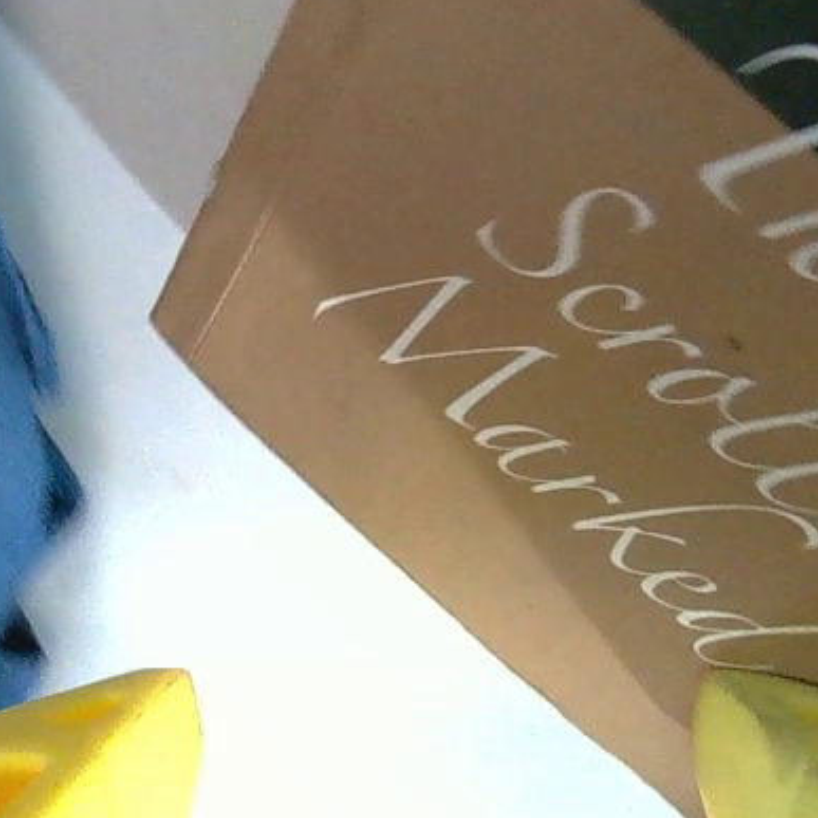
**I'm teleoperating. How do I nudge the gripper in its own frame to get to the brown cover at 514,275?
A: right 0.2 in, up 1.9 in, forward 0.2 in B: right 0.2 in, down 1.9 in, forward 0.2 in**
A

